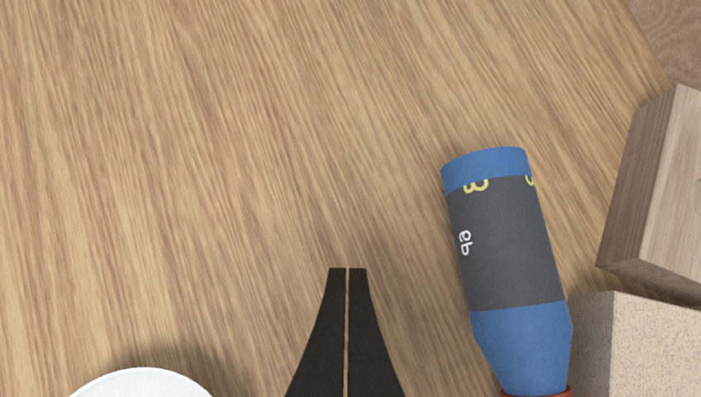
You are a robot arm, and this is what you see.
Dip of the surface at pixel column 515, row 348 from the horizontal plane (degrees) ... 39 degrees
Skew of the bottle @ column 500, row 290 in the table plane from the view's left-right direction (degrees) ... 83 degrees
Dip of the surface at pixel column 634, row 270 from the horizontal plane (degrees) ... 90 degrees
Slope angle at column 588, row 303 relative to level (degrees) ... 90 degrees
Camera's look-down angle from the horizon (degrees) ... 74 degrees
